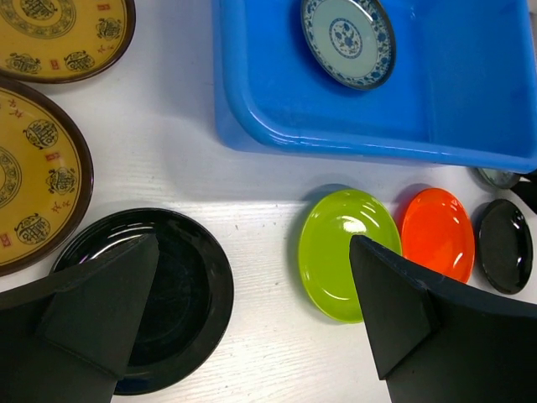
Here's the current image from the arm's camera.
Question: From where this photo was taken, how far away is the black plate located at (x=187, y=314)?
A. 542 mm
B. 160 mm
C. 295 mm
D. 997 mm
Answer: C. 295 mm

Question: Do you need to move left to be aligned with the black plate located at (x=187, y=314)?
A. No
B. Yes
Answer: B. Yes

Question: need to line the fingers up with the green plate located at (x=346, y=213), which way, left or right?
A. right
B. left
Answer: A. right

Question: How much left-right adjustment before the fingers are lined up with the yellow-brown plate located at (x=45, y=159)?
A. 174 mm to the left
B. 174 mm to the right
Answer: A. 174 mm to the left

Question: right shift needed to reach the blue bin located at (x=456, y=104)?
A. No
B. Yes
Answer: B. Yes

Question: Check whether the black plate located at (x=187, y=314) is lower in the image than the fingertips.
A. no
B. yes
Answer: B. yes

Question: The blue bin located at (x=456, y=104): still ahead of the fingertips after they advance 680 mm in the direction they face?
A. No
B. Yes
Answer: A. No

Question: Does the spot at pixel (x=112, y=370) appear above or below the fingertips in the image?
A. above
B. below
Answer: B. below

